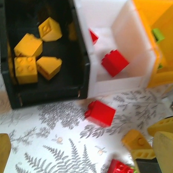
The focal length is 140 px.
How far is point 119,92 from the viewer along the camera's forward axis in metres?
0.266

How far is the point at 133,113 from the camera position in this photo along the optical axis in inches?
11.53

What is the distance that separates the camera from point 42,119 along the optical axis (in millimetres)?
240

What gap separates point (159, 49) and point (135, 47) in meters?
0.133

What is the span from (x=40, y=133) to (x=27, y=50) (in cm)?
14.0

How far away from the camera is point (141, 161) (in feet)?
0.613

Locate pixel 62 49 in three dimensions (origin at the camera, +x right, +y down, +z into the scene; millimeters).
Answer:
(-49, -76, 293)

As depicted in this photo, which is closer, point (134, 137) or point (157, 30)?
point (134, 137)

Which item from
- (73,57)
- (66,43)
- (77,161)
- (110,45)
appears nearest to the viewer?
(77,161)

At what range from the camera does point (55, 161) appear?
22.5cm

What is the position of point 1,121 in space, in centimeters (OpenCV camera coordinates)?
(-13.7, 5.6, 22.2)

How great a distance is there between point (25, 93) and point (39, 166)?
4.53 inches

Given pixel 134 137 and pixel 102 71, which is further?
pixel 102 71

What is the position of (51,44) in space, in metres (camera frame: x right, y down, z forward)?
(-0.072, -0.086, 0.289)

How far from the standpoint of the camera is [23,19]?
0.263 metres

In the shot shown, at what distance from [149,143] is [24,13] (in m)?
0.336

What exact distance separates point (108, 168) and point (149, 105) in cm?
15.3

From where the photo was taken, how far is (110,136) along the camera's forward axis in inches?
10.39

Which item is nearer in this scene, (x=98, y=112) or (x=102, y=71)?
(x=98, y=112)

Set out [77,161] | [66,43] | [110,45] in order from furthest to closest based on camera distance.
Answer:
[110,45], [66,43], [77,161]

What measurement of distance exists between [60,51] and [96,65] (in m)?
0.108

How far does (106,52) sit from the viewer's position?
0.323 metres

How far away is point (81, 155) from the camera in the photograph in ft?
0.786
